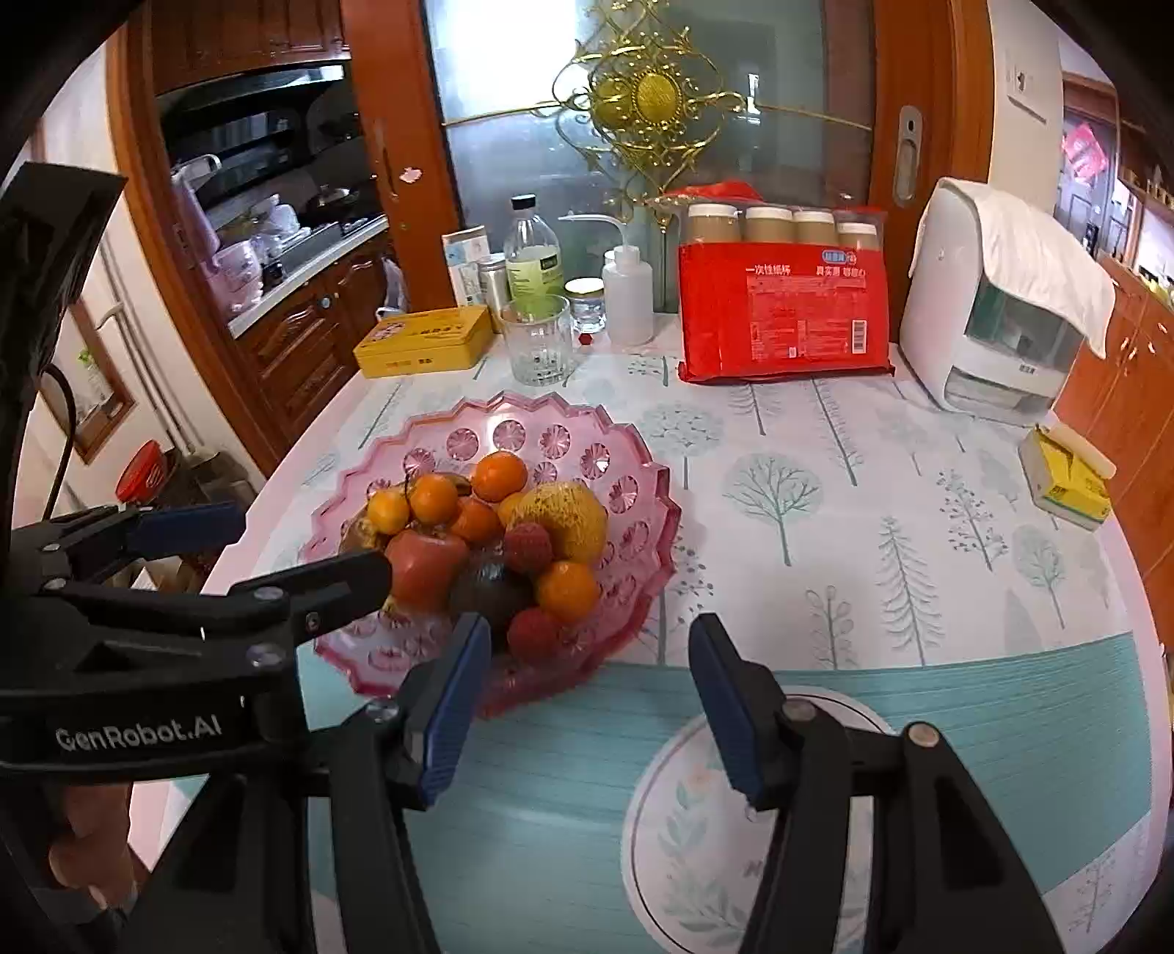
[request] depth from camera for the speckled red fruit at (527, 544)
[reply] approximately 27.0 centimetres
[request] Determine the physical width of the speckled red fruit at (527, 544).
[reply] approximately 3.1 centimetres
